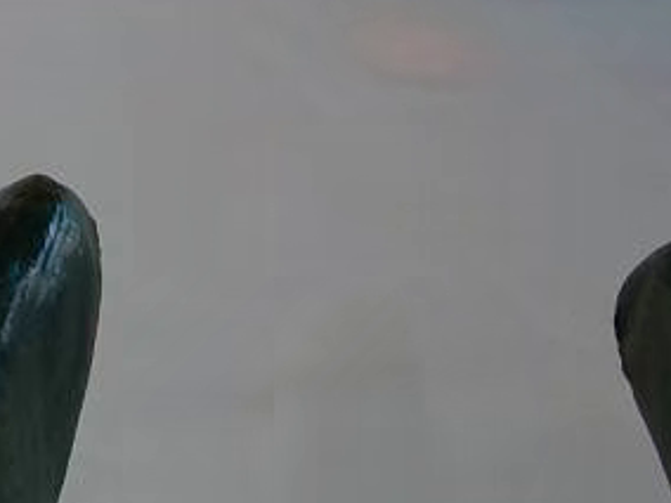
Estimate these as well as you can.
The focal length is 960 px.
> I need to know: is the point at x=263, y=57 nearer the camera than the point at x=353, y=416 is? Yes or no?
No.
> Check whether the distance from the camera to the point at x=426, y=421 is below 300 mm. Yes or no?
Yes.
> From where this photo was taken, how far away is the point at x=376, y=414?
197 mm or so.
